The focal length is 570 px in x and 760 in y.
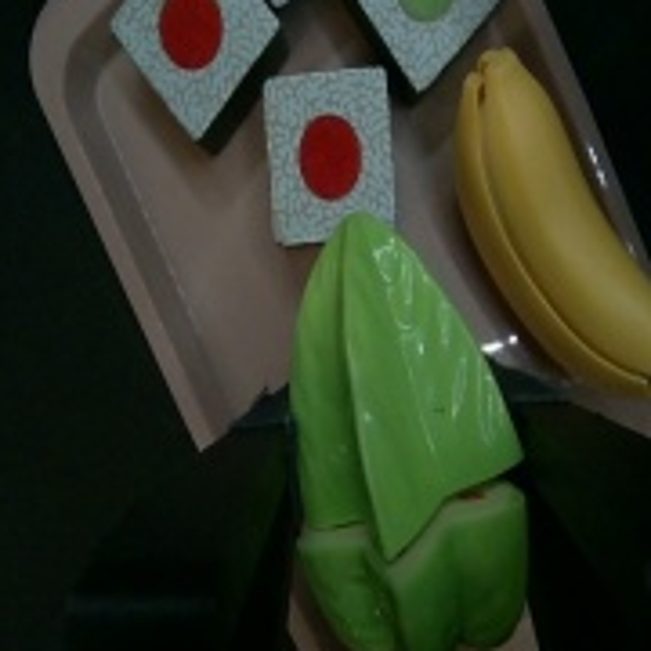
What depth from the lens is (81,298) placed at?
220 mm

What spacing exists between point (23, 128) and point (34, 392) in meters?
0.074

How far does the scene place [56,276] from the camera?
8.68 inches

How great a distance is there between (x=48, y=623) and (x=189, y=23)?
0.586 ft

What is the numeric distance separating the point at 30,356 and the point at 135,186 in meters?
0.065

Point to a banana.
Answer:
[573, 211]

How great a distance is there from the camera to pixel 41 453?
226 millimetres

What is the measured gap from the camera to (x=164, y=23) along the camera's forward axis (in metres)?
0.184

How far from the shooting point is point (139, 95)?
8.17 inches

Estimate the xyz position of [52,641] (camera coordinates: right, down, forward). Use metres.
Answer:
(-0.107, 0.093, 0.230)

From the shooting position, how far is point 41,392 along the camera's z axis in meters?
0.224

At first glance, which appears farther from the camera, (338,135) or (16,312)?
(16,312)

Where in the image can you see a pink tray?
(128, 157)

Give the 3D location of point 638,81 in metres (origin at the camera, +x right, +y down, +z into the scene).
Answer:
(0.112, -0.066, 0.194)

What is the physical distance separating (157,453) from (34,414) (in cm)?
4.8

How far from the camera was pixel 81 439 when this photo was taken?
0.224 meters

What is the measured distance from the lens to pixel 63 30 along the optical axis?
0.649 ft
